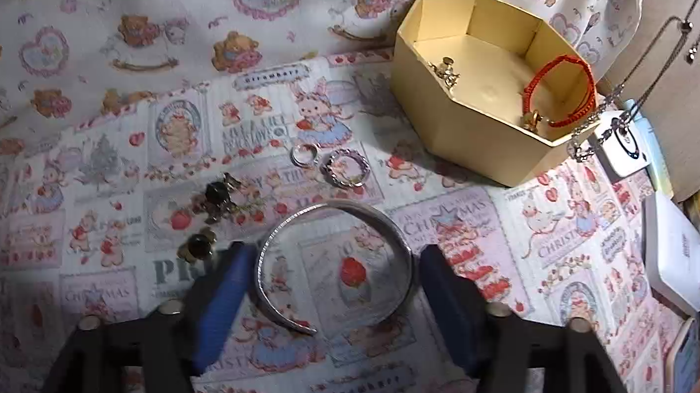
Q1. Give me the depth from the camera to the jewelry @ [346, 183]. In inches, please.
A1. 5.6 inches

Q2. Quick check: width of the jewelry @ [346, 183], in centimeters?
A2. 2.1 centimeters

